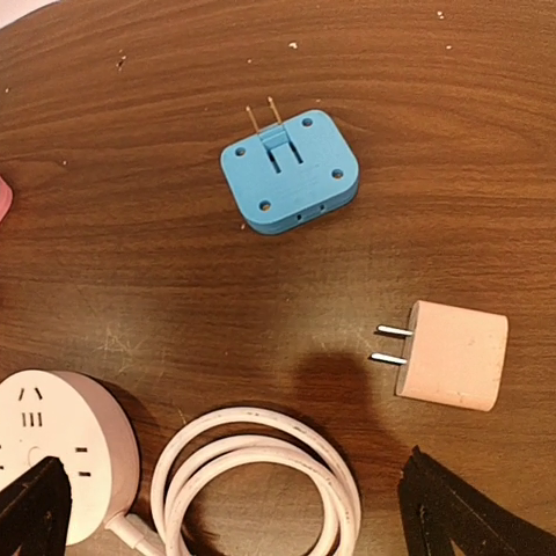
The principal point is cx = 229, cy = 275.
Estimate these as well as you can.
[request] Report the 3D vector pointing from the gripper's fingertips to the blue cube socket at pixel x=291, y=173. Axes: x right, y down, z forward. Units: metres.
[reply] (0.030, -0.106, 0.101)
[request] What is the position of the white adapter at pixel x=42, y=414 relative to the gripper's fingertip point, as x, y, z in metres with camera axes x right, y down, z forward?
[reply] (-0.101, 0.019, 0.092)
